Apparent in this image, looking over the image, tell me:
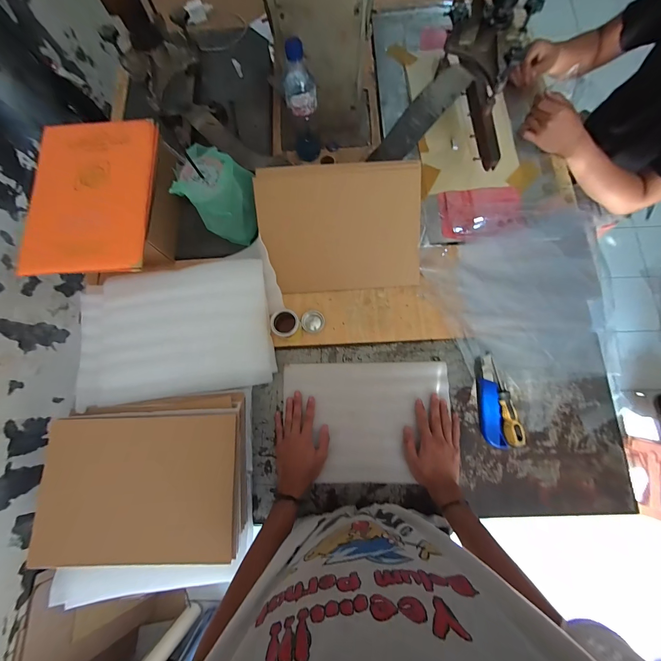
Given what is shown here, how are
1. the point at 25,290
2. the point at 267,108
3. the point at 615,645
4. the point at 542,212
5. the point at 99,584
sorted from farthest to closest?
1. the point at 25,290
2. the point at 267,108
3. the point at 542,212
4. the point at 99,584
5. the point at 615,645

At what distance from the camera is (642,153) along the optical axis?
712mm

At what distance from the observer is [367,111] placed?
0.729 meters

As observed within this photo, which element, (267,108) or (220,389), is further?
(267,108)

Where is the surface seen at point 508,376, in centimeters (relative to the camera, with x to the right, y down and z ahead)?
(36.3, 9.4, 57.2)

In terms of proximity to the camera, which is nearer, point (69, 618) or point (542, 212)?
point (542, 212)

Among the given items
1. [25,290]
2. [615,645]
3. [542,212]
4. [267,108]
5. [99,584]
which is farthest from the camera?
[25,290]

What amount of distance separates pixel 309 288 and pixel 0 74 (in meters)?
1.190

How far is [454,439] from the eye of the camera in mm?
533

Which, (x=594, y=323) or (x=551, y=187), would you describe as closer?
(x=594, y=323)

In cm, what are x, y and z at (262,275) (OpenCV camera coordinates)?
(-14.4, -11.6, 59.6)

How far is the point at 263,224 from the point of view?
584mm

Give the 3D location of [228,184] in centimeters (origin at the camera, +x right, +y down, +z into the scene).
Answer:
(-20.0, -28.5, 54.7)

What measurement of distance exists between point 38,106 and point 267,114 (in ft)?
2.862

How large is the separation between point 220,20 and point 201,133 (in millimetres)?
434

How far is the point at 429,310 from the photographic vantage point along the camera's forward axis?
1.998 ft

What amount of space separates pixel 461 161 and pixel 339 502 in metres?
0.816

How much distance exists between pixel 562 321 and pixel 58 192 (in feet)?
3.525

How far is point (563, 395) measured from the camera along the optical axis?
561 mm

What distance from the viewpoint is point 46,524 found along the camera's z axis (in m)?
0.467

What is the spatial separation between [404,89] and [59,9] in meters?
1.310

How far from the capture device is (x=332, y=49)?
0.535m

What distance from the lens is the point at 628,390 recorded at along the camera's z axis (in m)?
1.362
